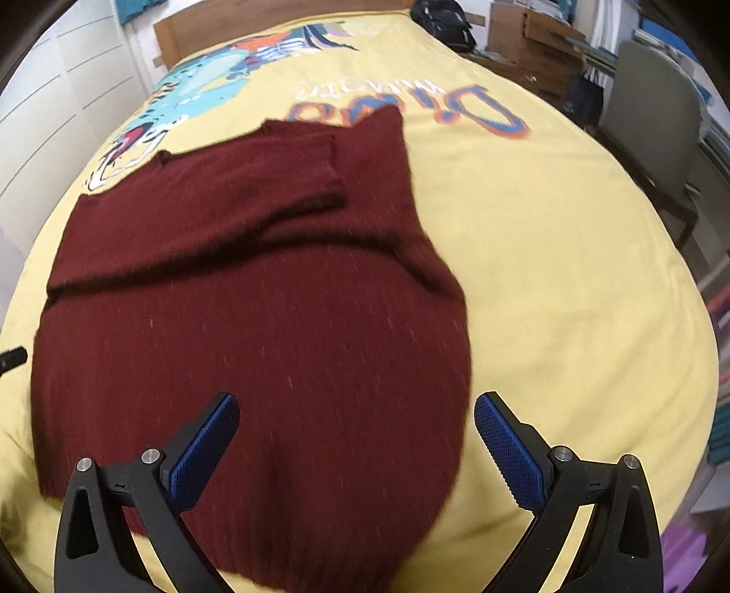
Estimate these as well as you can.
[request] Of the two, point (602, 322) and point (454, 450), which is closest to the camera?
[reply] Point (454, 450)
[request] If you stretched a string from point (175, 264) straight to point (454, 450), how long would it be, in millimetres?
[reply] 234 millimeters
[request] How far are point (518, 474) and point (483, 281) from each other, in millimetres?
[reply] 138 millimeters
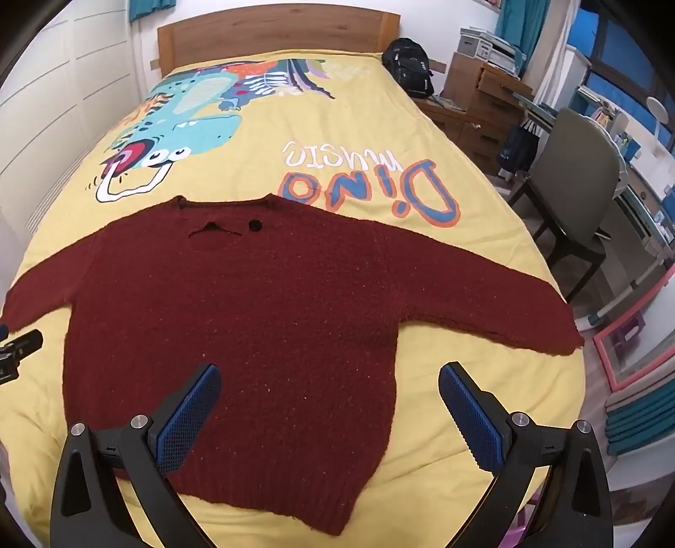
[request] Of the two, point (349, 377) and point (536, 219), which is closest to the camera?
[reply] Point (349, 377)
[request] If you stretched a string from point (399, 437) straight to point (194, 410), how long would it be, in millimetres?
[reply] 244 millimeters
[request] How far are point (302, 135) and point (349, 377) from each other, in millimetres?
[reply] 581 millimeters
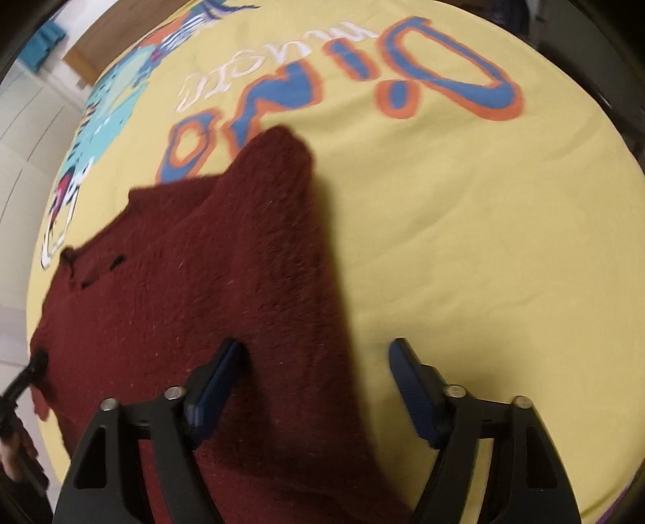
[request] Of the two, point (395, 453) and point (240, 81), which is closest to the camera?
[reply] Point (395, 453)
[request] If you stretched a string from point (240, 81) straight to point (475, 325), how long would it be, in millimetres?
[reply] 299 millimeters
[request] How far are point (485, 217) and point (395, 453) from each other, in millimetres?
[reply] 131 millimeters
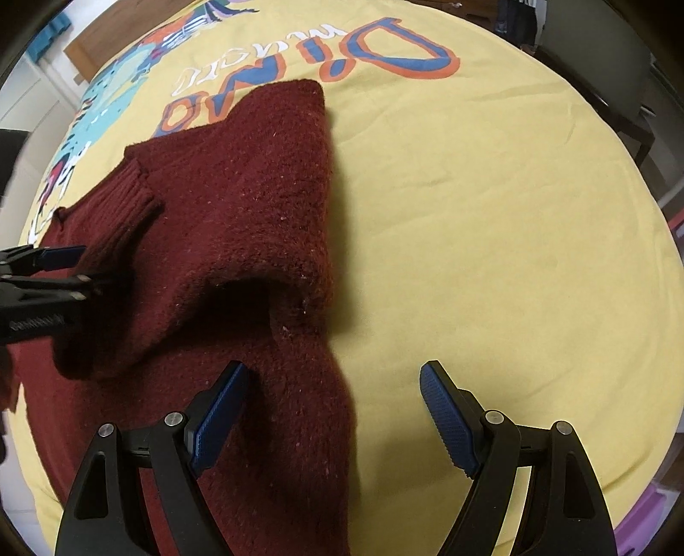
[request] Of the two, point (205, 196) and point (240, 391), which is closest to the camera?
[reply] Point (240, 391)
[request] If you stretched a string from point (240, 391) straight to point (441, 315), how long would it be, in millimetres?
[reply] 98 millimeters
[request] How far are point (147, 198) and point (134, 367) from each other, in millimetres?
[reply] 119 millimeters
